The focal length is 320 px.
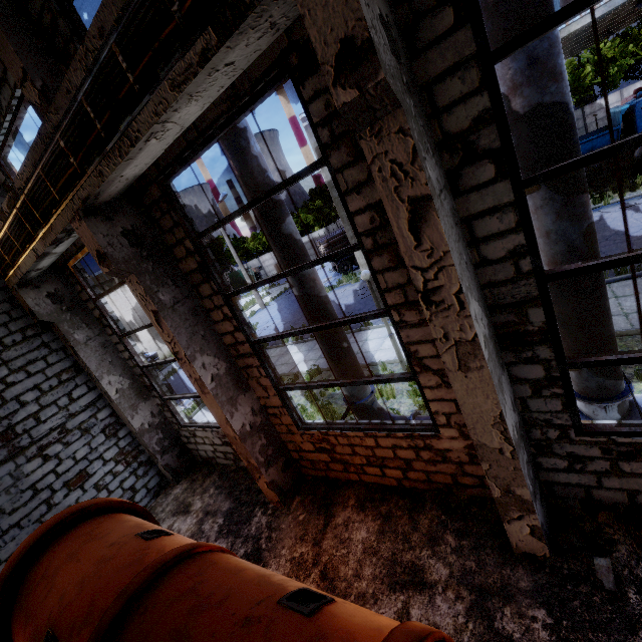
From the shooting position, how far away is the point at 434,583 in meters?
4.32

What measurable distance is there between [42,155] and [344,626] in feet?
21.7

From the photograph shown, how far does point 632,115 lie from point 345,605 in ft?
95.6

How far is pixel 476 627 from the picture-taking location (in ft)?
12.3

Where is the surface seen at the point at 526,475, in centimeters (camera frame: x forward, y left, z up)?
(359, -230, -174)

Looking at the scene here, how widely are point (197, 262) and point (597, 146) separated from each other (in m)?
22.5

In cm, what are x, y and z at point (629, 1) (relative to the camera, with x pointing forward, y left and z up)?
(1495, -1436, 1488)

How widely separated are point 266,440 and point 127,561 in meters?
2.89

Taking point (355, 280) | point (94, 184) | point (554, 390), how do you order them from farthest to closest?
point (355, 280), point (94, 184), point (554, 390)

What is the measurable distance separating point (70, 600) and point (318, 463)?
13.6 ft

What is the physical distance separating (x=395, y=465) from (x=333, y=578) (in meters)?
1.95

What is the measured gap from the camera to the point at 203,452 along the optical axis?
9.30m

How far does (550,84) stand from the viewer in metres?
3.27

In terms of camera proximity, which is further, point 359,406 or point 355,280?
point 355,280

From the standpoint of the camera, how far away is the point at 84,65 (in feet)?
11.1

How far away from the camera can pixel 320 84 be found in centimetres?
333

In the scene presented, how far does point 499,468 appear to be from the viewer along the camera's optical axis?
3609 millimetres

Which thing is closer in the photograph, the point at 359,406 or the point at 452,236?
the point at 452,236

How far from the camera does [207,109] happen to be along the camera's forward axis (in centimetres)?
407

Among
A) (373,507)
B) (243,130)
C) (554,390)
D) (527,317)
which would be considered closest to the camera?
(527,317)

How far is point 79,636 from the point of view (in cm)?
351

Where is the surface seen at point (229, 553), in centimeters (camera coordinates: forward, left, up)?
(448, 128, -324)
